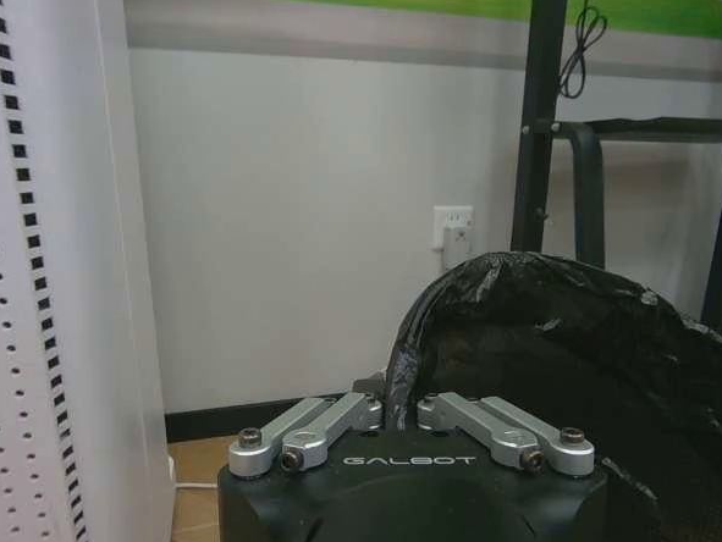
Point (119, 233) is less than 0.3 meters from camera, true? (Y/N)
N

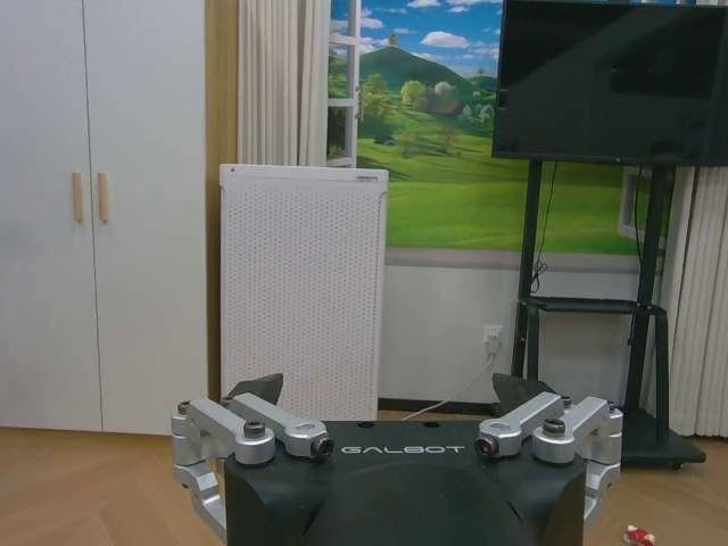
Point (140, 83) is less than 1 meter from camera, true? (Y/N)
N

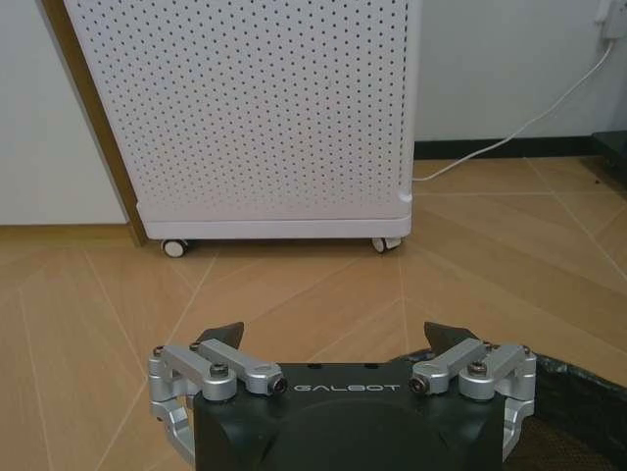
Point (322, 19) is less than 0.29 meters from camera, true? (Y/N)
N

